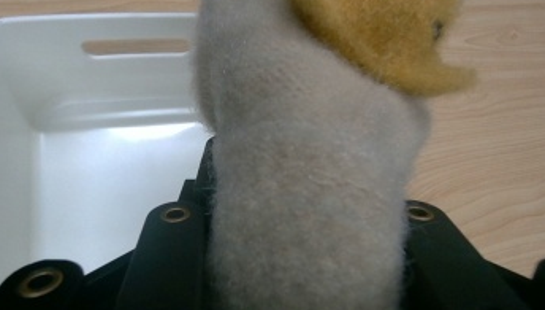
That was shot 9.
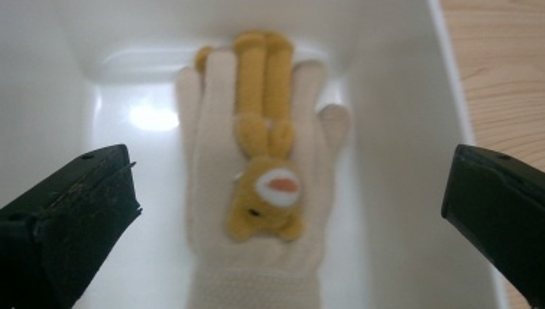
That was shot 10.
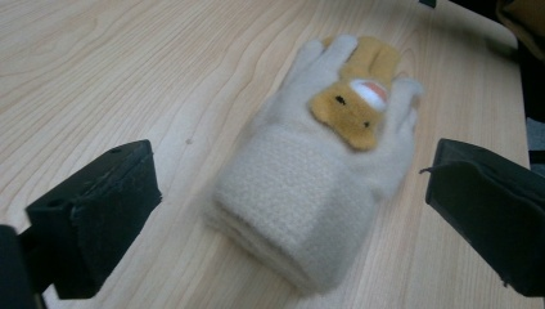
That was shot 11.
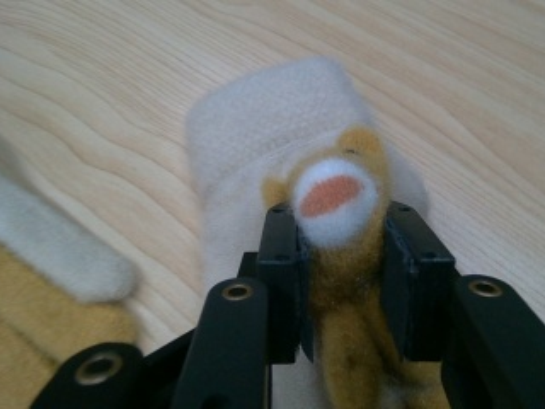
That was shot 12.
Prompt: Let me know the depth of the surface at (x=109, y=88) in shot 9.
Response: about 27 cm

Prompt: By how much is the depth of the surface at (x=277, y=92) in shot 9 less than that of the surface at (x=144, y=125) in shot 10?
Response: 13 cm

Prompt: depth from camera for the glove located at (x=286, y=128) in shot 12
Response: about 12 cm

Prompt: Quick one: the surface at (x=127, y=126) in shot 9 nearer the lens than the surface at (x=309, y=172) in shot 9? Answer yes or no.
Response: no

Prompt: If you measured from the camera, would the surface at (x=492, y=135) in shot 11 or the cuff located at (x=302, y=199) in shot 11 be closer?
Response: the cuff located at (x=302, y=199) in shot 11

